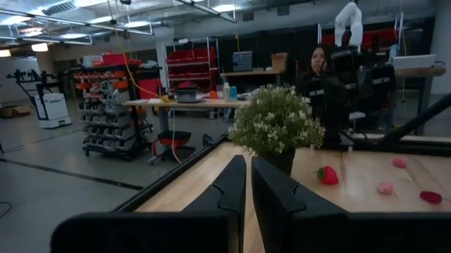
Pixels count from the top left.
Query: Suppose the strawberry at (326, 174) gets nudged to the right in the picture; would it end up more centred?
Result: no
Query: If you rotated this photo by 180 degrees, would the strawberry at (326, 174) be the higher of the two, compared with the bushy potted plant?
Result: yes
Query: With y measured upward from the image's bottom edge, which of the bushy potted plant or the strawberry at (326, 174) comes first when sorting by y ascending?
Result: the strawberry
